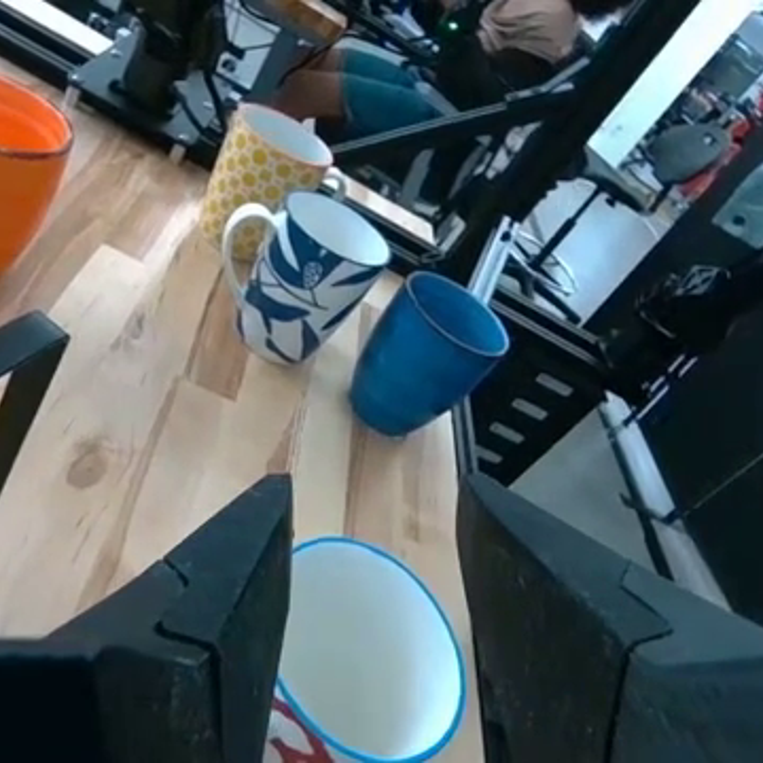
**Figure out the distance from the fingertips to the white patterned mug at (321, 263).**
It's 0.359 m.

